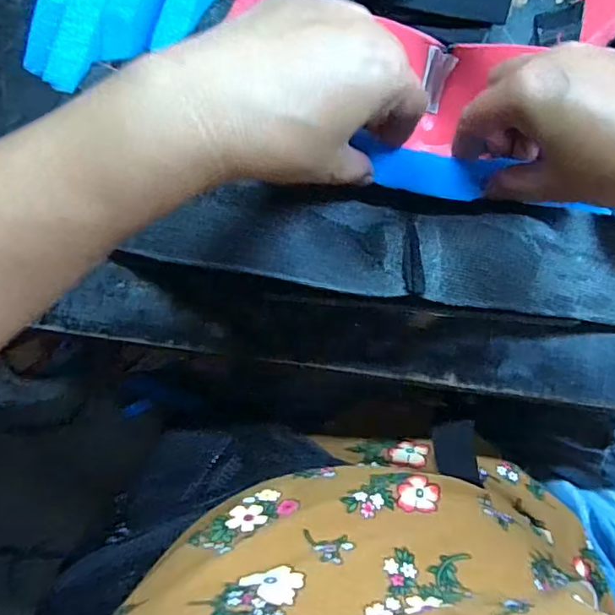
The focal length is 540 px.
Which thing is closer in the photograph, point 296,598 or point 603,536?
point 296,598

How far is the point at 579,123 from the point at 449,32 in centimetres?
18.1

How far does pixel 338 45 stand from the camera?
0.705 ft

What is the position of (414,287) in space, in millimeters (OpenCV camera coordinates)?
(59, -11, 285)

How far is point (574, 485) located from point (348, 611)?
286 millimetres

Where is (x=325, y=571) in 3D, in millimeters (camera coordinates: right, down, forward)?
(10, 118, 253)

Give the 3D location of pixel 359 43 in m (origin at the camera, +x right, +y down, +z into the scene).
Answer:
(0.022, -0.108, 0.217)

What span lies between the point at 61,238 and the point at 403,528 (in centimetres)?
21.8

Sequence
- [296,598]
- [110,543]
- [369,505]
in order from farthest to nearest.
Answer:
1. [110,543]
2. [369,505]
3. [296,598]

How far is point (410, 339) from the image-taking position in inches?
13.44

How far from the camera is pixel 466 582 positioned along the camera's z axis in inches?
10.61

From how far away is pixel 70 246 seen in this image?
205mm

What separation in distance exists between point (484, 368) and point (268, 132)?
21.3cm

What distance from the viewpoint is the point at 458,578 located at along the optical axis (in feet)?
0.89

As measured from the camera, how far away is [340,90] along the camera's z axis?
0.21m

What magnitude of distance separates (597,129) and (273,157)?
13.6 centimetres

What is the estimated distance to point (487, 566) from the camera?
279 mm

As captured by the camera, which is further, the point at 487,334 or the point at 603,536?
the point at 603,536

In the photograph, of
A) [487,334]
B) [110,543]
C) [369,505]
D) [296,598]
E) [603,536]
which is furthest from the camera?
[603,536]

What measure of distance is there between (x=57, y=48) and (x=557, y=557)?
0.47 m

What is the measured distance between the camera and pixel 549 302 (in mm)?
307

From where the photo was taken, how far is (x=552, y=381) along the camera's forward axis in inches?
13.18
